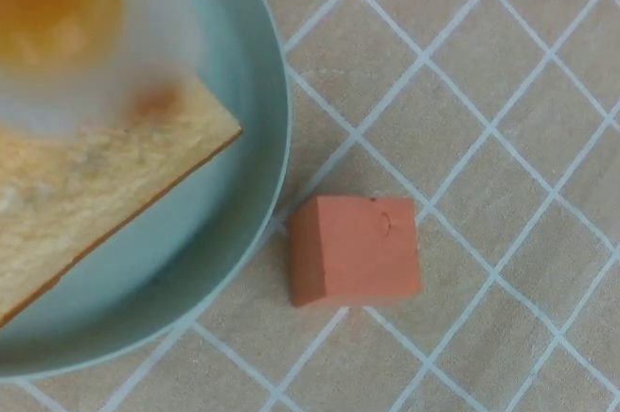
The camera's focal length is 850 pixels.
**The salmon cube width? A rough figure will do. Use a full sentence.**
The salmon cube is roughly 45 millimeters across.

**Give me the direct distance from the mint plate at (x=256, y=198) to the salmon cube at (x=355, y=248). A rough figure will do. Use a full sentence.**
In the real scene, the mint plate and the salmon cube are separated by 39 millimeters, point to point.

